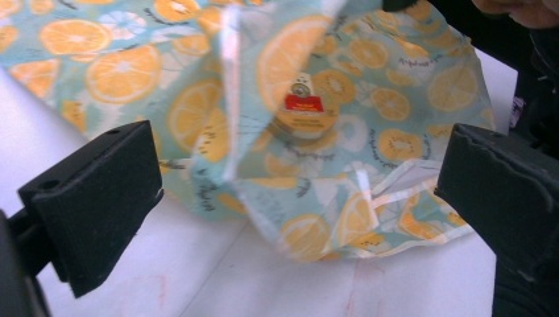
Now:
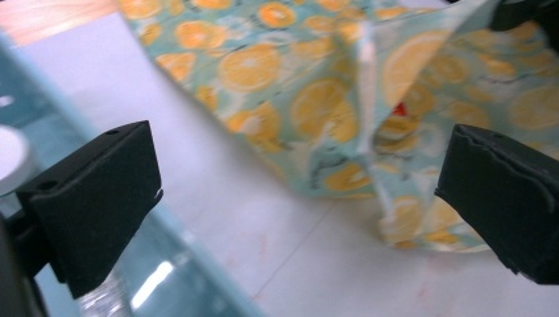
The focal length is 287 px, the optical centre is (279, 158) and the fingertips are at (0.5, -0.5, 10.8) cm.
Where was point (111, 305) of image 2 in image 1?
out of view
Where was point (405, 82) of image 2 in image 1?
[285, 80]
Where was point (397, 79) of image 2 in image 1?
[276, 78]
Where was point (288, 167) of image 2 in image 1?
[181, 188]
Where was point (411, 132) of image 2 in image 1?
[331, 127]
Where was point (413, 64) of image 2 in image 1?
[293, 57]
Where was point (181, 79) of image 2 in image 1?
[43, 95]
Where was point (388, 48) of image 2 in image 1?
[262, 38]
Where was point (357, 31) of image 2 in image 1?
[221, 20]
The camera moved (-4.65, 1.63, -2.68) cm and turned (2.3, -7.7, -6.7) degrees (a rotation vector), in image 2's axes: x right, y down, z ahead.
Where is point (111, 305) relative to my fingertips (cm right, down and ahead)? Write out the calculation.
Same point in image 1: out of view, so can't triangulate
Depth ≈ 16.1 cm
Right of the camera = (x − centre x) × depth ÷ focal length = (111 − 279) × 16.1 ÷ 287 = -9.4 cm
Down from the camera = (y − centre y) × depth ÷ focal length = (305 − 158) × 16.1 ÷ 287 = 8.2 cm
Offset = (right, down, depth) − fingertips = (-9.4, 8.2, 16.1) − (0.5, -0.5, 10.8) = (-9.9, 8.7, 5.3) cm
Between the fingers? no
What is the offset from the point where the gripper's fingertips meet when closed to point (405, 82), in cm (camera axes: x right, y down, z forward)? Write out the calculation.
Same point in image 1: (285, 80)
Lens distortion: small
Without the rotation = (285, 80) rotated by (-2.3, 7.7, 6.7) degrees = (332, 95)
Parallax in x = 332 − 405 = -73 px
Pixels from centre = 332 − 279 = 53 px
Depth = (focal length × move right − pixels from centre × move ahead) ÷ parallax = (287 × (-4.65) − 53 × (-2.68)) ÷ (-73) = (-1334.55 − (-142.04)) ÷ (-73) = -1192.51 ÷ (-73) = 16.3 cm
Right of the camera = (x − centre x) × depth ÷ focal length = (405 − 279) × 16.3 ÷ 287 = 7.2 cm
Down from the camera = (y − centre y) × depth ÷ focal length = (82 − 158) × 16.3 ÷ 287 = -4.3 cm
Offset = (right, down, depth) − fingertips = (7.2, -4.3, 16.3) − (0.5, -0.5, 10.8) = (6.7, -3.8, 5.5) cm
Between the fingers? no
